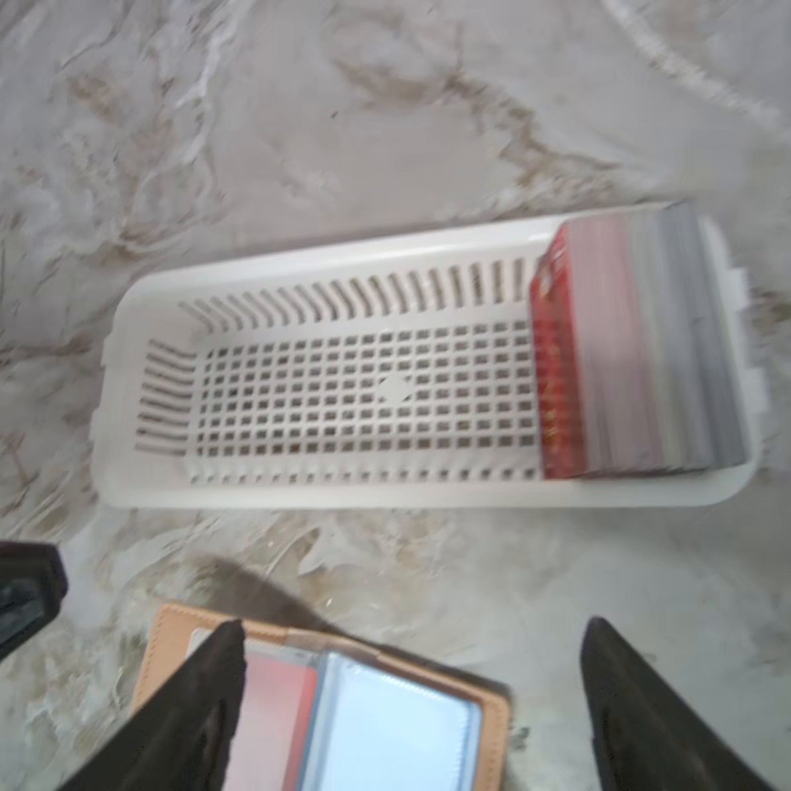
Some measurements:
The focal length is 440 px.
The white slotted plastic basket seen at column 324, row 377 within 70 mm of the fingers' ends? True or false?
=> false
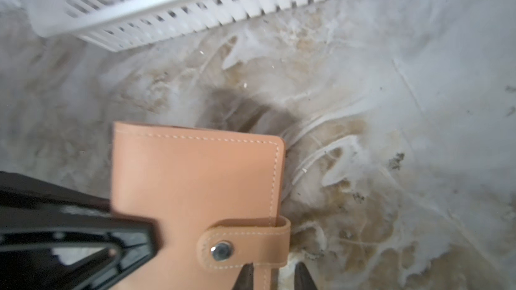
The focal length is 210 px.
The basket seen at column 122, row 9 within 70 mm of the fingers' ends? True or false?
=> false
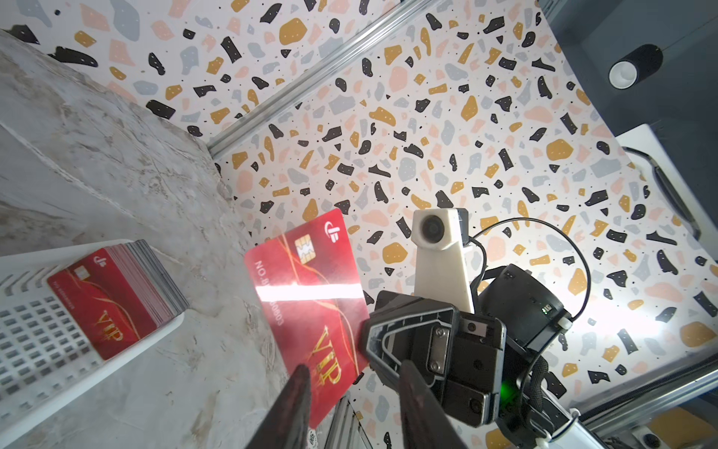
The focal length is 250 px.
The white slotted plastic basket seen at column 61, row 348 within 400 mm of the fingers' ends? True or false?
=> true
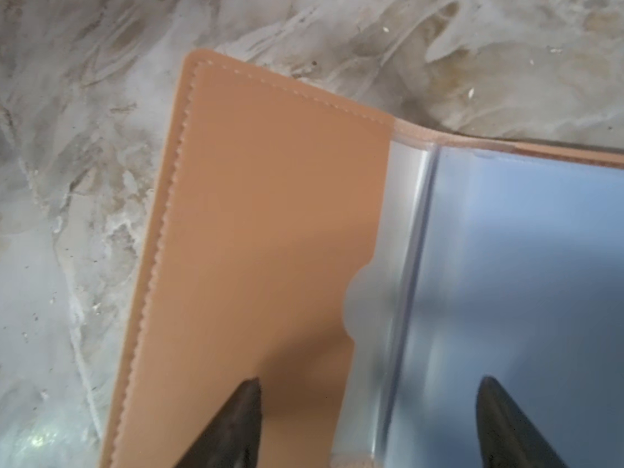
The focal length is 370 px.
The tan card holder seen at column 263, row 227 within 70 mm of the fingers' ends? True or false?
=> true
